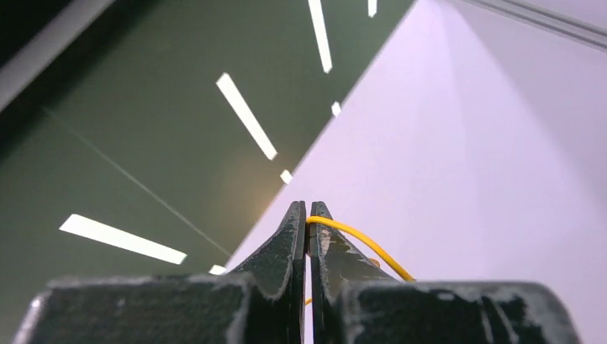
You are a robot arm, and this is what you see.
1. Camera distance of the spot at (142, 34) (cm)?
~124.6 cm
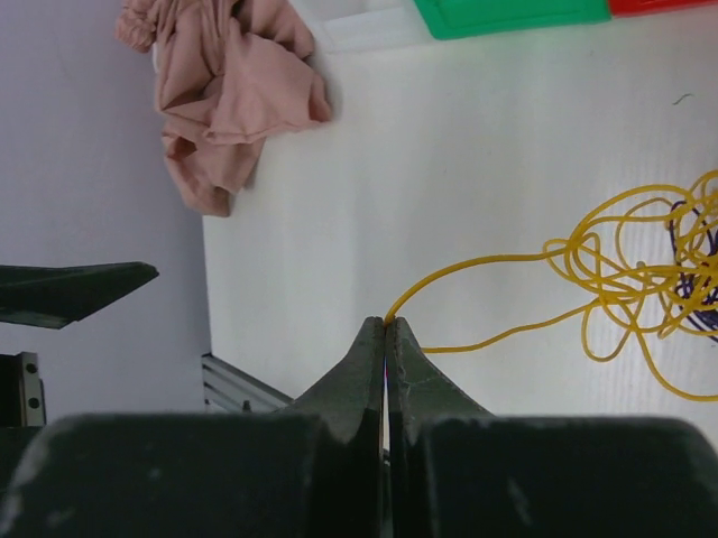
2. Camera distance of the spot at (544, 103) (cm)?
~31.0 cm
